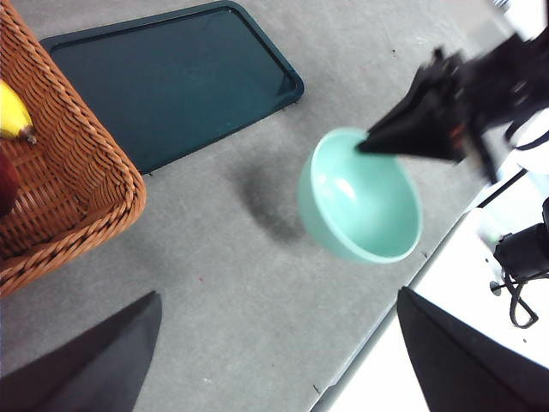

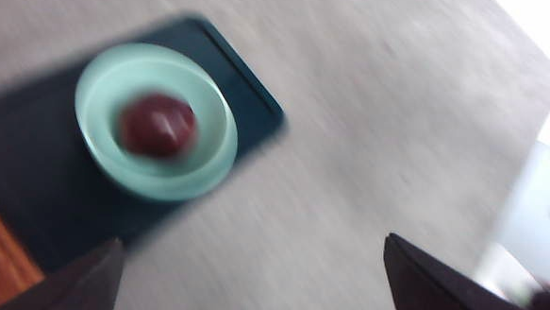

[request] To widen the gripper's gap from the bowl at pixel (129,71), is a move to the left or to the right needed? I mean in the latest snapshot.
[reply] Right
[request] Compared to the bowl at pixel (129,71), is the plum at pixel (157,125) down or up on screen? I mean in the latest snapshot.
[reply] Down
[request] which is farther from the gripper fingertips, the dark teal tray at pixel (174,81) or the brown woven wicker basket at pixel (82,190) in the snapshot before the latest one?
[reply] The dark teal tray
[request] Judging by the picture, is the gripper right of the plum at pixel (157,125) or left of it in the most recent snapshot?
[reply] Right
